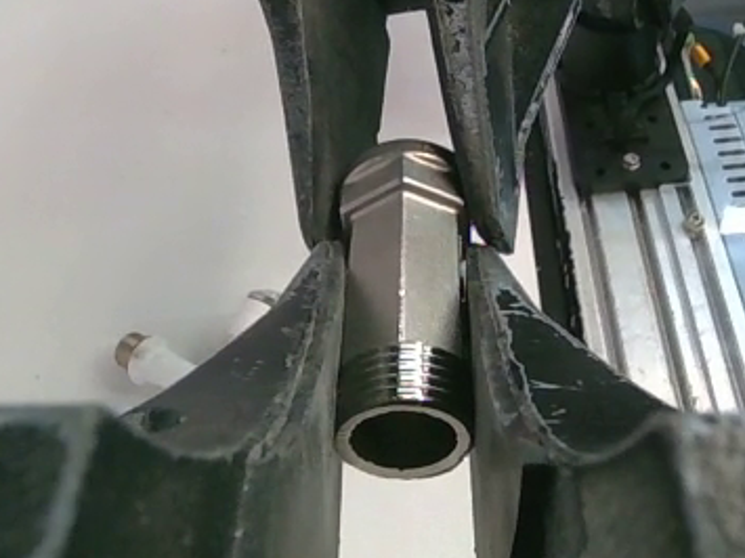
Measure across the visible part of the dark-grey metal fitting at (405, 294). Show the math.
Actual size ≈ 5.5 cm
Edges: (405, 141), (405, 477)
Size in the image = 477 - 141 = 336 px
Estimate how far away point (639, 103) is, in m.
0.535
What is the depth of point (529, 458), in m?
0.067
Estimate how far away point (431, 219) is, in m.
0.135
